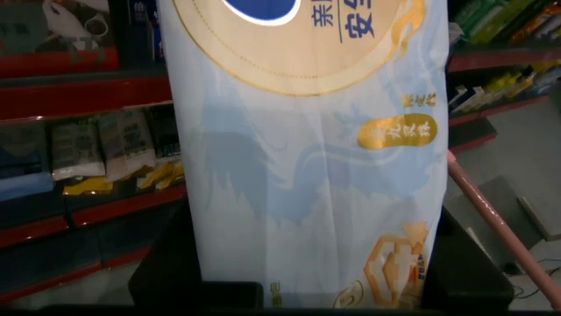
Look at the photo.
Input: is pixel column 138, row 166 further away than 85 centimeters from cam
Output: no
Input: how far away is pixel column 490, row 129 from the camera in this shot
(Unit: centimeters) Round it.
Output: Roughly 179 centimeters from the viewpoint.
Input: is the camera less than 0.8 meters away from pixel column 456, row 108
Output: no
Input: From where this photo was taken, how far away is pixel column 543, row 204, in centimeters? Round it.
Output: The depth is 181 centimeters.
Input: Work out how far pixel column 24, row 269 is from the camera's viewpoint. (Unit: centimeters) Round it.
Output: Maybe 83 centimeters.
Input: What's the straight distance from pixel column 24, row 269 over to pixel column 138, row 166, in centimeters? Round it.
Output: Somewhere around 54 centimeters.
